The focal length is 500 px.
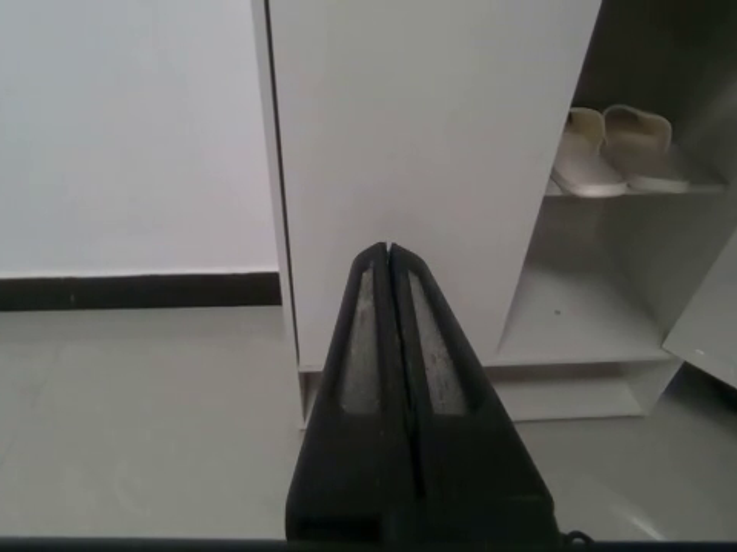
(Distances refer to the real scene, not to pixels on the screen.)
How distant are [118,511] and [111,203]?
403 millimetres

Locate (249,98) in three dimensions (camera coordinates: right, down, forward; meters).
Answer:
(-0.148, -0.219, 0.616)

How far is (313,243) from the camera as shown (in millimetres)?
445

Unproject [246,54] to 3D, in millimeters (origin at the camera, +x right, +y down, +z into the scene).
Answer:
(-143, -259, 582)

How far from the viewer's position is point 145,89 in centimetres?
59.9

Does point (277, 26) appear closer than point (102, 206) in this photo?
Yes

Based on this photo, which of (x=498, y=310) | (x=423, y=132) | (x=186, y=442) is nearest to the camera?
(x=423, y=132)

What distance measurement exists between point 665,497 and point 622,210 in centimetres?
38.0

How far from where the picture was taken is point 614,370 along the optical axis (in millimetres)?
726

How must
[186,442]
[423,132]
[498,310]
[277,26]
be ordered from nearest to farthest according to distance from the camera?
[277,26] → [423,132] → [498,310] → [186,442]

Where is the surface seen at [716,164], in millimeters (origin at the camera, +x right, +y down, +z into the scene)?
(368, -118, 549)

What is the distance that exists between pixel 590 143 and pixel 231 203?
46.3 centimetres

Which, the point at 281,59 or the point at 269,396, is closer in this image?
the point at 281,59

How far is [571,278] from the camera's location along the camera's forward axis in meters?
0.712

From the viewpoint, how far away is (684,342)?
593mm

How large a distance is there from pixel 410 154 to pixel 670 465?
557mm

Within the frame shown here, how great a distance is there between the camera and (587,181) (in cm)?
50.0

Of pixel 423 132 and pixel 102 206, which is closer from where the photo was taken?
pixel 423 132

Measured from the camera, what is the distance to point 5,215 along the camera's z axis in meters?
0.686

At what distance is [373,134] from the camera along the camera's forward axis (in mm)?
389

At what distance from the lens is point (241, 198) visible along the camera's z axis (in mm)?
701

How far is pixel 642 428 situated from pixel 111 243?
0.798m

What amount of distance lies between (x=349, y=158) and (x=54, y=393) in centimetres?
57.5
